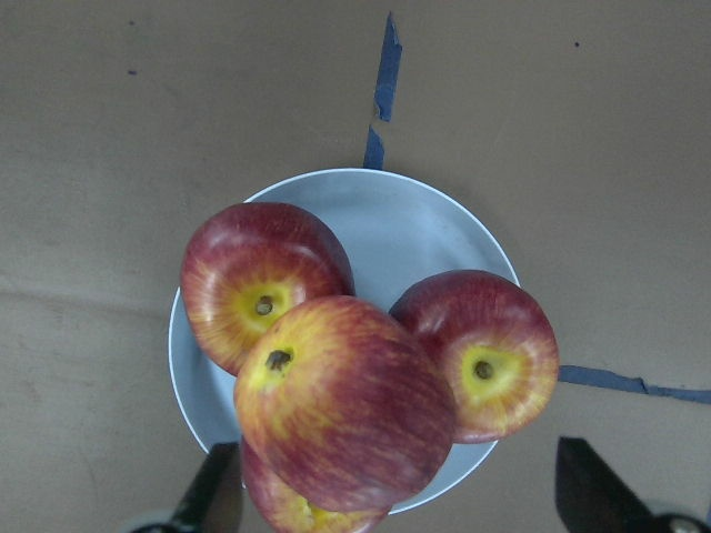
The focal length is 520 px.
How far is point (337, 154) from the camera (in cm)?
26.7
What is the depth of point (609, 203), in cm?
27.7
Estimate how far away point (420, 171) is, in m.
0.27
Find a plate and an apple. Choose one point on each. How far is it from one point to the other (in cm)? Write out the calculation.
Plate: at (401, 230), depth ~ 26.8 cm
Apple: at (480, 327), depth ~ 21.3 cm
Offset across the image ~ 5.2 cm
Depth offset = 26.8 - 21.3 = 5.5 cm
Total distance = sqrt(offset across the image**2 + depth offset**2) = sqrt(5.2**2 + 5.5**2) = 7.6 cm
